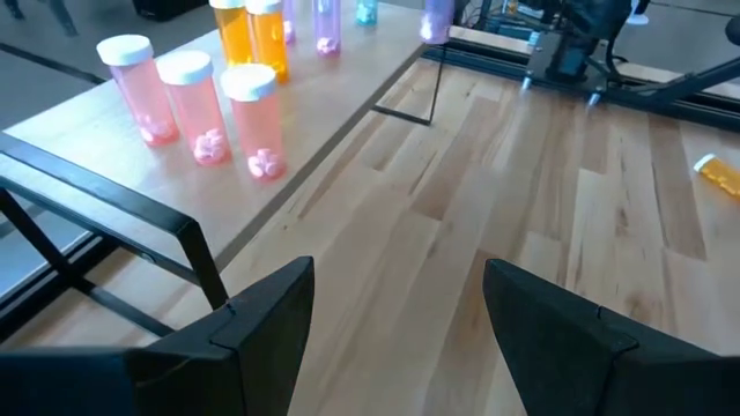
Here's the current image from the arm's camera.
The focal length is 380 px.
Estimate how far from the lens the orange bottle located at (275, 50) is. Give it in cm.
28.7
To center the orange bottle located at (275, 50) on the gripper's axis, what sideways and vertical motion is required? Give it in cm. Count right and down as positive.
[-8.5, -7.4]
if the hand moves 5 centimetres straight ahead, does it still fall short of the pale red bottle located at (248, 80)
Yes
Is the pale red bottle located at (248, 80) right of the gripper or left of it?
left
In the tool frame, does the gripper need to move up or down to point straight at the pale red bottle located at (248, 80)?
up
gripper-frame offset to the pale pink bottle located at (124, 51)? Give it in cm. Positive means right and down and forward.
[-14.6, -6.8, 12.2]
